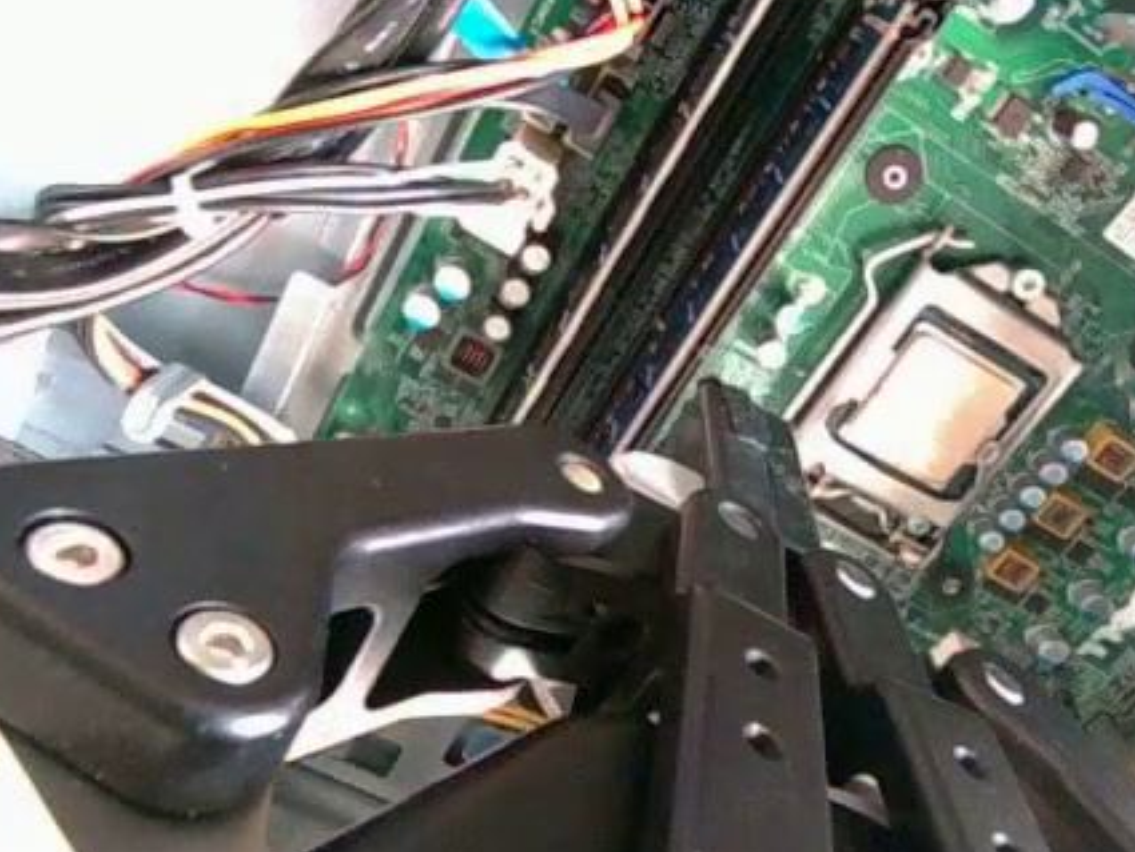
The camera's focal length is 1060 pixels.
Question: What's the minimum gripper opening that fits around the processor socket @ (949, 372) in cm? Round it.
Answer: Around 7 centimetres

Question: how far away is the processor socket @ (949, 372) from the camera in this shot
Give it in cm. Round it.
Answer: Around 24 centimetres

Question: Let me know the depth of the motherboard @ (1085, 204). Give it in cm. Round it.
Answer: Around 22 centimetres

